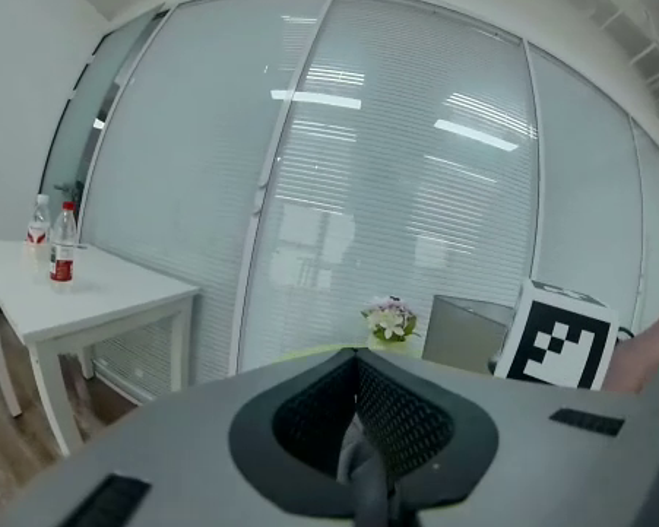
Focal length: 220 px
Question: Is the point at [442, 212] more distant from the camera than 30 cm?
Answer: Yes

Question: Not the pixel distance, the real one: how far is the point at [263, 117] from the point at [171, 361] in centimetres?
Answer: 103.0 cm

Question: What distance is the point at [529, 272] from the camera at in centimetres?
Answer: 69.4 cm

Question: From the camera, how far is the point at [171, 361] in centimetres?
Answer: 77.3 cm

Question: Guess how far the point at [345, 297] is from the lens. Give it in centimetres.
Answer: 77.9 cm

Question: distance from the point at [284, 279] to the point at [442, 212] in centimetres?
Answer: 62.4 cm

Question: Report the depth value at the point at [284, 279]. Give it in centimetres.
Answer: 79.3 cm

